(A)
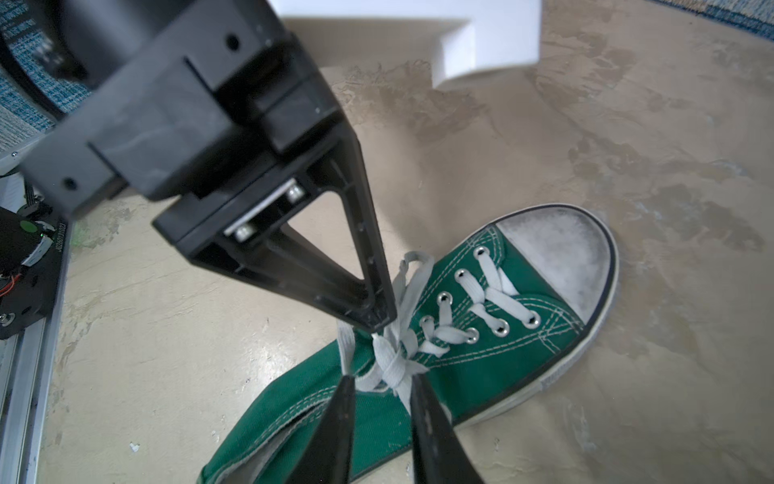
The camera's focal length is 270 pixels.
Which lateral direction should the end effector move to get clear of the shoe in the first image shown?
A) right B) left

B

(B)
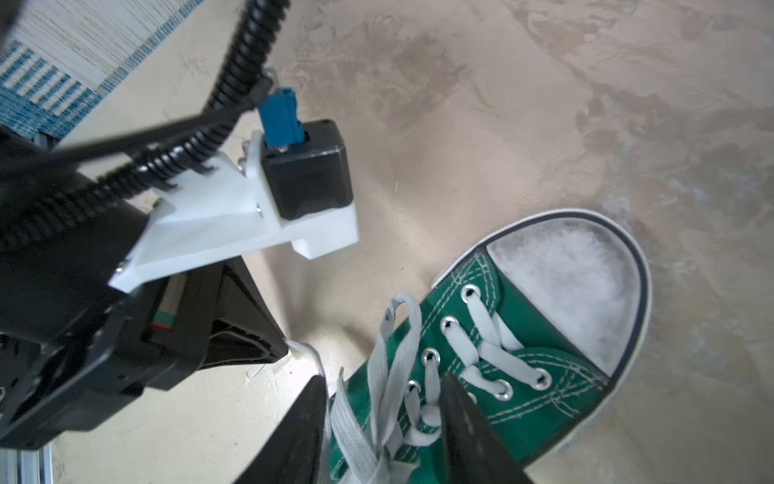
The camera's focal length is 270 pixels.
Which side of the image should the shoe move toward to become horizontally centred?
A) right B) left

B

